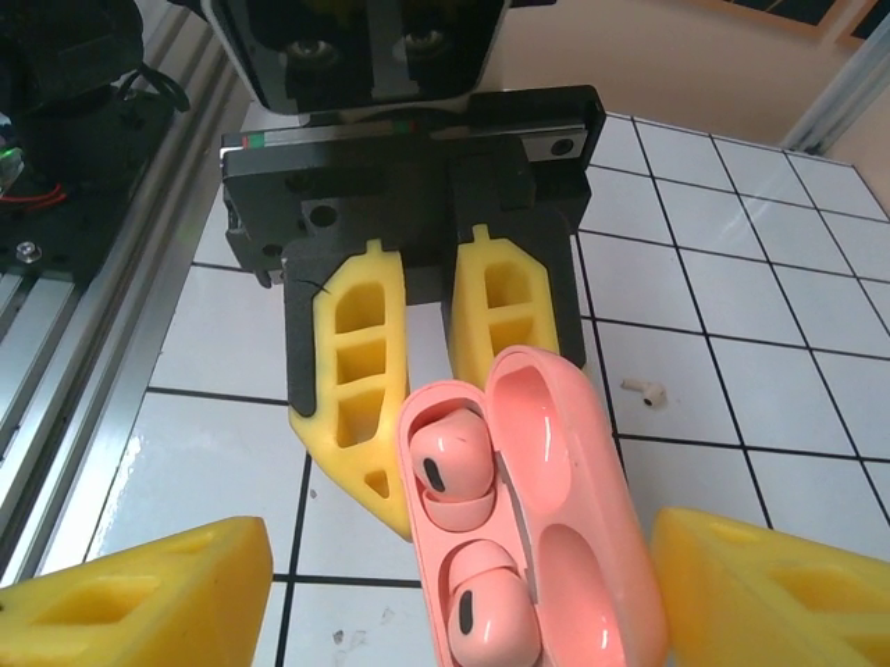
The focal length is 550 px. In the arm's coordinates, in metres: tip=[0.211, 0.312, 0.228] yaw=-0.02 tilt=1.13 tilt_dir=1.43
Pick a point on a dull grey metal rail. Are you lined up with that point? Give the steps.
Dull grey metal rail: at (84, 348)
Spot straight below the gripper: (446, 554)
Offset right in the image: about -0.171 m
Offset up in the image: about 0.168 m
Image right, in the arm's axes = (cos(yaw), sin(yaw)) = (cos(-0.02), sin(-0.02)) = (1.000, -0.020)
Image up, in the arm's axes = (-sin(yaw), cos(yaw)) = (0.020, 1.000)
Move = offset right * image right + offset up * image up = -0.171 * (1.000, -0.020) + 0.168 * (0.020, 1.000) = (-0.168, 0.171) m
Target = tip + move = (0.211, 0.312) + (-0.168, 0.171) = (0.043, 0.483) m
Length of the move = sqrt((-0.168)^2 + 0.171^2) = 0.240 m
Lined up (within 0.02 m)? 0.240 >= 0.02, so no
